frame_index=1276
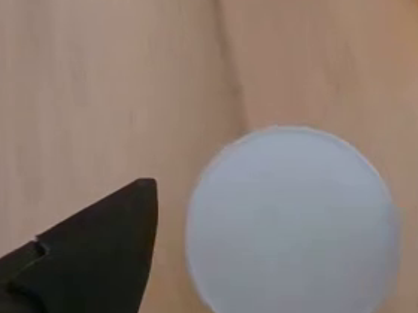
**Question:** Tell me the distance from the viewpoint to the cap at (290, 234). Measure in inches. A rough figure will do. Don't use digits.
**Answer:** Four inches.

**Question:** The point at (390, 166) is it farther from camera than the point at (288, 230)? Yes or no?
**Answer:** Yes.

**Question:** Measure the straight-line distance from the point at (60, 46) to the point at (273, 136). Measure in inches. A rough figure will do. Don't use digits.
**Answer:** Four inches.

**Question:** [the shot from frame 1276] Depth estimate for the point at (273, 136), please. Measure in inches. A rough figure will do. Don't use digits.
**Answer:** Four inches.

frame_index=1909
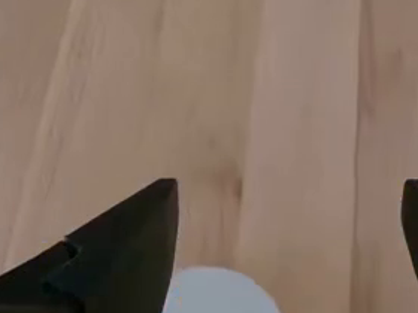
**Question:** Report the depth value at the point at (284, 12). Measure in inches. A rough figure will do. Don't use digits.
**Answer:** Nine inches.

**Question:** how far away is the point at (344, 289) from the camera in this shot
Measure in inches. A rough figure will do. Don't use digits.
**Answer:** Eight inches.

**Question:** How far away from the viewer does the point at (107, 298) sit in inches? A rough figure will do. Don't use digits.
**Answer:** Three inches.

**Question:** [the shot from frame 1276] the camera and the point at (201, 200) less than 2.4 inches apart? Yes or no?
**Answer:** No.

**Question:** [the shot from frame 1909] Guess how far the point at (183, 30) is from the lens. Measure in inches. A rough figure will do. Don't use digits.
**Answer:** Nine inches.

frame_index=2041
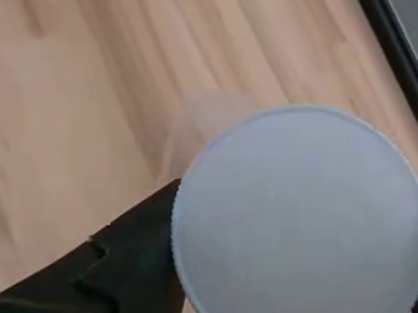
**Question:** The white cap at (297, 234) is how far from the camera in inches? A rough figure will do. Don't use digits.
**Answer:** Three inches.

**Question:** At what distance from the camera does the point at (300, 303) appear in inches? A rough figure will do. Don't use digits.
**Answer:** Three inches.

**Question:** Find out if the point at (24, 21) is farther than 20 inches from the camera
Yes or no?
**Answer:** No.

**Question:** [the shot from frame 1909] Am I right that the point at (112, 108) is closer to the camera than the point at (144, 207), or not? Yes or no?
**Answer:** No.

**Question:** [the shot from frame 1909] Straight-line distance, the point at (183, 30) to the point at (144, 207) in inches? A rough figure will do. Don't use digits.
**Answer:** Six inches.

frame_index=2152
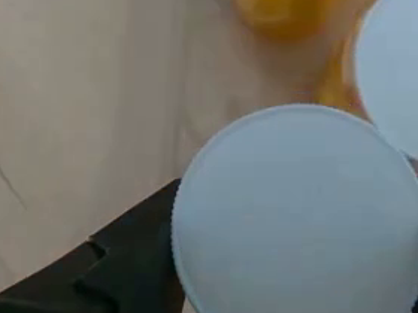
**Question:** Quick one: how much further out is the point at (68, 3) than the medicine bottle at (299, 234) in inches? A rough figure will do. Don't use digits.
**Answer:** Four inches.

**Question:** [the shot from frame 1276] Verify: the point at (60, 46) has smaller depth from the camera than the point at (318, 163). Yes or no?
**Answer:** No.

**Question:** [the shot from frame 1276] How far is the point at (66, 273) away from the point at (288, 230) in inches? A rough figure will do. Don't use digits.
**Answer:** Two inches.

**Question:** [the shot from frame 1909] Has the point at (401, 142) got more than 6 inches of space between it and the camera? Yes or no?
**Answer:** Yes.

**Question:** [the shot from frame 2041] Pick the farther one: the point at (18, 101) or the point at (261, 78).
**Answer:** The point at (261, 78).

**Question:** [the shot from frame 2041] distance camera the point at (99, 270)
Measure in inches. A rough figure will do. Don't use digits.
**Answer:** Three inches.

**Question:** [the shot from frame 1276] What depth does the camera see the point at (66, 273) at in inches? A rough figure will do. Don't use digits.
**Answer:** Three inches.

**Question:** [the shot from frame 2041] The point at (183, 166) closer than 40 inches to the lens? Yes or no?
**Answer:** Yes.

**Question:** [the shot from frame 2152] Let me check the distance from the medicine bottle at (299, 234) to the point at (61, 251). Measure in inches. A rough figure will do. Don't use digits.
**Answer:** Five inches.

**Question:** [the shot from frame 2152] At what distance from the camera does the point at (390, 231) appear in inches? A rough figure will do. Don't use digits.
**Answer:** Three inches.

